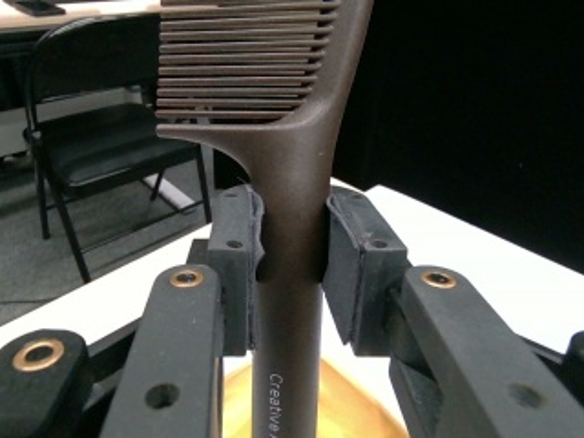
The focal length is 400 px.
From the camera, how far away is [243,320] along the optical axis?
8.1 cm

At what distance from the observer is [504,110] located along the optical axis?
0.921 m

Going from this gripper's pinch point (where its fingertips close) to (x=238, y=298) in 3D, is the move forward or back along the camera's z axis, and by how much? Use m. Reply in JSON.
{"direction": "back", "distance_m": 0.033}

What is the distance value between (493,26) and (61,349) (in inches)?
41.09

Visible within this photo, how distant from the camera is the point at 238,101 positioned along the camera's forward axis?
95 millimetres

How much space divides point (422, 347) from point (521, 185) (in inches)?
40.06

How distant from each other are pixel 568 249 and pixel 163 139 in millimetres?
1029

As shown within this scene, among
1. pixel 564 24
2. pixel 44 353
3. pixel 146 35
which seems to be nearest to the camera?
pixel 44 353

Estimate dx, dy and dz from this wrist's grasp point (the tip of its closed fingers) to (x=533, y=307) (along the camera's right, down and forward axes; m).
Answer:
(0.218, 0.079, 0.265)

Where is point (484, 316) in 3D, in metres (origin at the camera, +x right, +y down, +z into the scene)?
(0.031, 0.016, 0.066)

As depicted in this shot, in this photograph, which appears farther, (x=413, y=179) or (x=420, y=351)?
(x=413, y=179)

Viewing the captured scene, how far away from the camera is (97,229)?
1393mm

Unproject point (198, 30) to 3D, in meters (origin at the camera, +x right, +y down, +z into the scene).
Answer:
(-0.022, -0.045, 0.092)

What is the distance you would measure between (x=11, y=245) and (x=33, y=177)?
472 millimetres

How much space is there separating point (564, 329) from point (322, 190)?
35.9cm

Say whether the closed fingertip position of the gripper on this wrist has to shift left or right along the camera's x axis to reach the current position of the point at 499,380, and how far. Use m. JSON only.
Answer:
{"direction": "right", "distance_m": 0.025}

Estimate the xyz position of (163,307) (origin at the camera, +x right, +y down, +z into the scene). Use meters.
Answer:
(-0.021, 0.015, 0.064)

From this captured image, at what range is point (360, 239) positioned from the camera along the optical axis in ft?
0.273

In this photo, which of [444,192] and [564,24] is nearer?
[564,24]

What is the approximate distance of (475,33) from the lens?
0.913m

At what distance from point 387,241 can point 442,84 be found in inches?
41.08

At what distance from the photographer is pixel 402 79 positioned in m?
1.079

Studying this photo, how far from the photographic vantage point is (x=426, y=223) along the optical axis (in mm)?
472

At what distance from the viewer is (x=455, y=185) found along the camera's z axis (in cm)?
106.5

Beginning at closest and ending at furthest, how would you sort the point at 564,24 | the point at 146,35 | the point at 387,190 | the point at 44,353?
the point at 44,353, the point at 387,190, the point at 564,24, the point at 146,35

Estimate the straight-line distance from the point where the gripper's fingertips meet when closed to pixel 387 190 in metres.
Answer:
0.435
